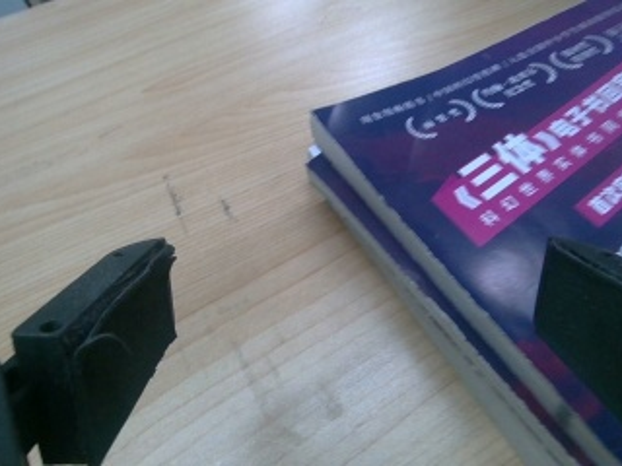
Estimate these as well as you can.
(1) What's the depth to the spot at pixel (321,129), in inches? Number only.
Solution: 6.7
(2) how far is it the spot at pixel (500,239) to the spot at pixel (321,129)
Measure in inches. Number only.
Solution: 3.1
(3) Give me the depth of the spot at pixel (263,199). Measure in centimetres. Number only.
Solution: 20.0
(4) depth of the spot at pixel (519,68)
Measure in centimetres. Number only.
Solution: 18.6
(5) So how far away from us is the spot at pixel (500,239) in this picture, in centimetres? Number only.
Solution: 13.6
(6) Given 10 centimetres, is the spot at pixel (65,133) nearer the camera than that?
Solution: No
